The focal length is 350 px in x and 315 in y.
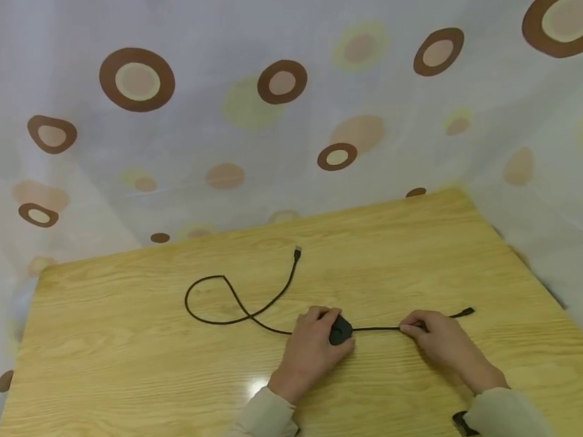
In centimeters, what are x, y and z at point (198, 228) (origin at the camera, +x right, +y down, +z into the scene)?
(-21.1, 2.5, 76.9)

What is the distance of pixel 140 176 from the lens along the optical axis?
1.965 ft

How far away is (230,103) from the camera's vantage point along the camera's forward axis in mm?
531

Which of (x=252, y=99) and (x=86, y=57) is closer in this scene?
(x=86, y=57)

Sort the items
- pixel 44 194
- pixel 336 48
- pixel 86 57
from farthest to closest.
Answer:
pixel 44 194 > pixel 336 48 > pixel 86 57

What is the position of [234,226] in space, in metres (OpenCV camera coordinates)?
(-0.132, 0.020, 0.788)

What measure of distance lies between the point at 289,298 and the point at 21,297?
577 millimetres

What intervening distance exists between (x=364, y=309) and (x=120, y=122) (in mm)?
540

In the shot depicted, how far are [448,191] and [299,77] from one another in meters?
0.478

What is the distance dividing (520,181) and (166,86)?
1.994ft

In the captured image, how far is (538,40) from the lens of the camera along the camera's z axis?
54.9 cm

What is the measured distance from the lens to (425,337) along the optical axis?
56.7 centimetres

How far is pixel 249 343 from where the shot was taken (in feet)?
2.027

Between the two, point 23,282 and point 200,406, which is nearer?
point 200,406

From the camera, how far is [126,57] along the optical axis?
0.436 m

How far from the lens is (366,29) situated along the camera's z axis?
50.7 centimetres

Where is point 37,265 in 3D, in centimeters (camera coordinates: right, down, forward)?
(-58.1, 11.9, 71.5)

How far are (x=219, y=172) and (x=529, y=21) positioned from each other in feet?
1.631

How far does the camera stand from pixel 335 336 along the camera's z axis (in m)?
0.590

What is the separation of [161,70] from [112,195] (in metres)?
0.284

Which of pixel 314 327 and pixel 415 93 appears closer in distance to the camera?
pixel 314 327

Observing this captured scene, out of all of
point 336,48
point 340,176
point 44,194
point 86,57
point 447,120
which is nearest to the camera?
point 86,57

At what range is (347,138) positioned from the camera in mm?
659
